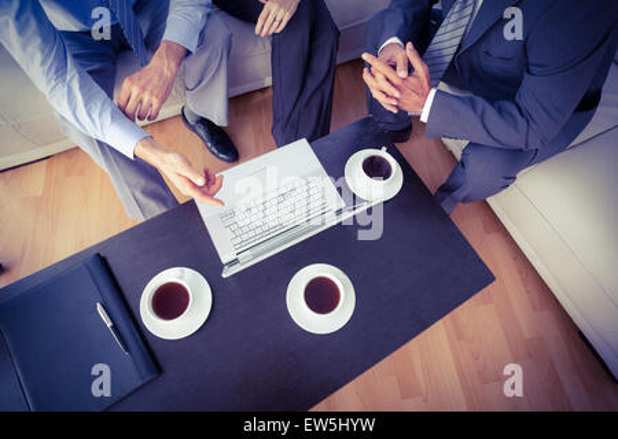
What would you say the width of the white saucer at x=190, y=314 is in cm? No need to be exact.

Roughly 14 centimeters

50 centimeters wide hole, the white laptop pass or not

Yes

Work out which of the white laptop and the white saucer at x=190, y=314 is closer to the camera.

The white saucer

What distance is the laptop keyboard from the camera at in cm? No need to be exact.

Roughly 81 centimeters

